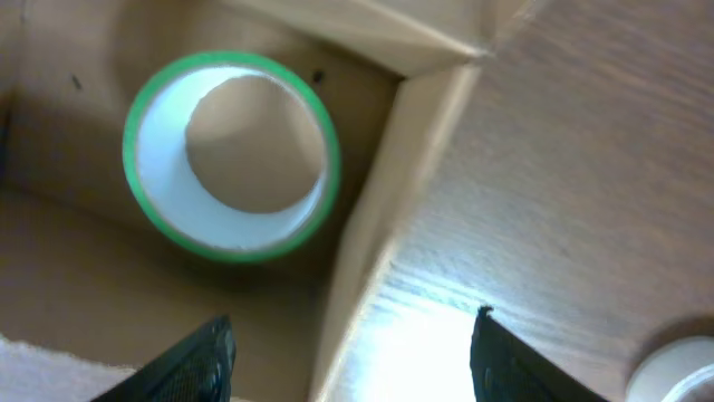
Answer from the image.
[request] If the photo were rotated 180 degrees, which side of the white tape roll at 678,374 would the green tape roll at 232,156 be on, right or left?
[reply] Right
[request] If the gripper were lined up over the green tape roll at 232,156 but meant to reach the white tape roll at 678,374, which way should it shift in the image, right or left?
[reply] Right
